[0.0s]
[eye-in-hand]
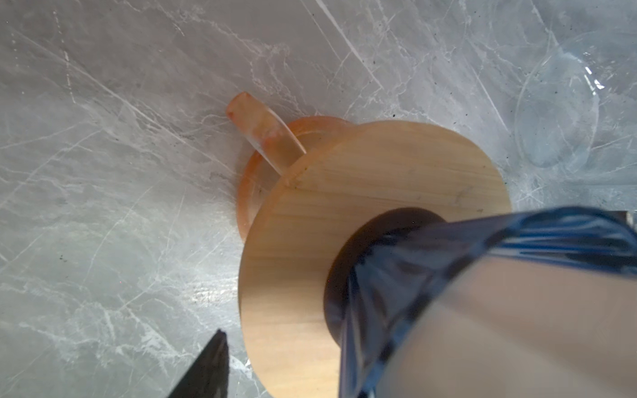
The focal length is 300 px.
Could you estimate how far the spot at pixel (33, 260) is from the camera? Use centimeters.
16.2 cm
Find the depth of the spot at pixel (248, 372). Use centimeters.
23.1 cm
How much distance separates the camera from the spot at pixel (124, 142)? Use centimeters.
16.2 cm
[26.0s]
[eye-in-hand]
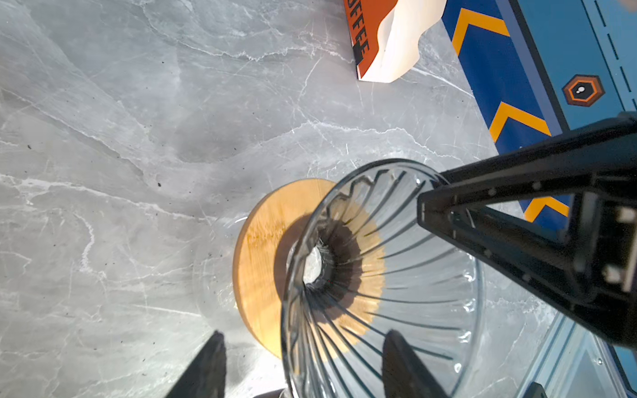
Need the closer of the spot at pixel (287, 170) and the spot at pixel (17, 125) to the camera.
the spot at pixel (17, 125)
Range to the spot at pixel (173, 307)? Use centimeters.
25.2 cm
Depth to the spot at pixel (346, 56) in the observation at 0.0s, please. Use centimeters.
19.2 cm
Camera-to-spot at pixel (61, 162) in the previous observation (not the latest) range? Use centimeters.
15.4 cm
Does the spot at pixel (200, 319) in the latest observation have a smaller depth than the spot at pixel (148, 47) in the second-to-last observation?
no
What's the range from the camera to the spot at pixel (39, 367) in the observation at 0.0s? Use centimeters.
17.9 cm
